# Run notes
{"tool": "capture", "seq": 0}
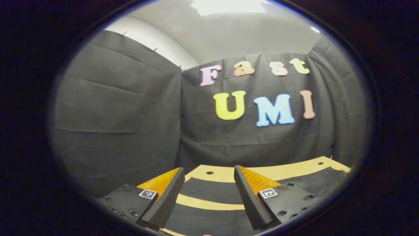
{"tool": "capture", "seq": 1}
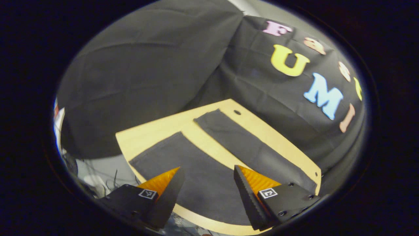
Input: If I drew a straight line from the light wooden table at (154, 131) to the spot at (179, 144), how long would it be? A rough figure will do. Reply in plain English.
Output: ~119 millimetres
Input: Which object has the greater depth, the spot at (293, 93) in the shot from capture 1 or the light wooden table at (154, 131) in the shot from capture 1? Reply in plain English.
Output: Looks like the spot at (293, 93) in the shot from capture 1.
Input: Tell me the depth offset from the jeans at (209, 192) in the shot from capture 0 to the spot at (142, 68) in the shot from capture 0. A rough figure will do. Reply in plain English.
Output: It's 489 millimetres farther away.
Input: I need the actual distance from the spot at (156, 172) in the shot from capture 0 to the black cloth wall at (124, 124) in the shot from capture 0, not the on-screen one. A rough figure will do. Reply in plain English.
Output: ~735 millimetres
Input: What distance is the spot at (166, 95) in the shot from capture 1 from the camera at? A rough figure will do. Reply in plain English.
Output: It's 1018 millimetres away.
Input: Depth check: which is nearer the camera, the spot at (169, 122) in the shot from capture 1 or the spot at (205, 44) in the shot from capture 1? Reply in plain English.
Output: Closer: the spot at (169, 122) in the shot from capture 1
